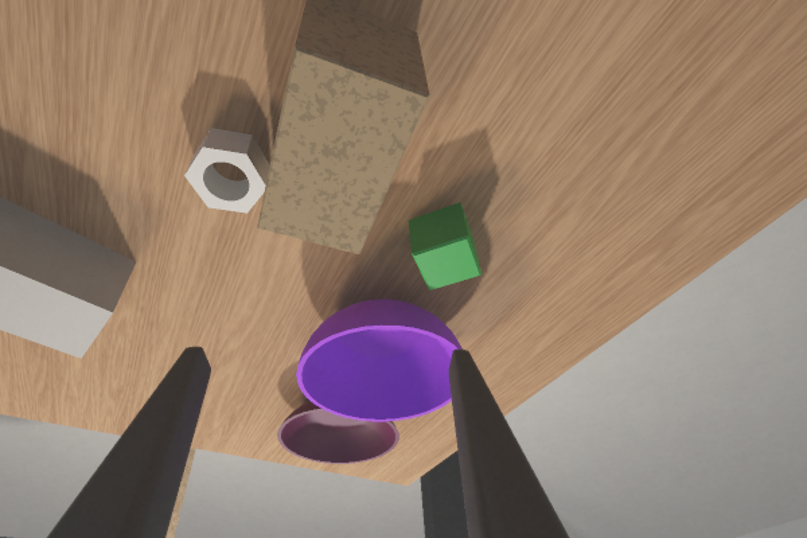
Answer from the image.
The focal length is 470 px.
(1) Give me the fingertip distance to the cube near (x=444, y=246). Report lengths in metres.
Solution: 0.131 metres
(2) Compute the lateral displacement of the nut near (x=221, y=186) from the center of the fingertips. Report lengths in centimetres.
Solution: left 6.3 centimetres
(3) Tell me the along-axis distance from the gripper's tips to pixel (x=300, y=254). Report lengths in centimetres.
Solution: 13.9 centimetres
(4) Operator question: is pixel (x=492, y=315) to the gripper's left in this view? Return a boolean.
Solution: false
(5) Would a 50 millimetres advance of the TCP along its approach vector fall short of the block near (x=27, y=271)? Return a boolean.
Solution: true
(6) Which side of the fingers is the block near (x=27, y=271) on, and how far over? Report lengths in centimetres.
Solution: left 15.9 centimetres
